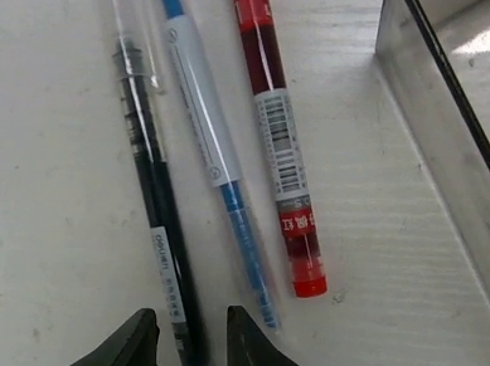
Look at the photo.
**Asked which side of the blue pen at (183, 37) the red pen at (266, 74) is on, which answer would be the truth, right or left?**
right

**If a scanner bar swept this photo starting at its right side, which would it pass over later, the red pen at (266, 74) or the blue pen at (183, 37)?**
the blue pen

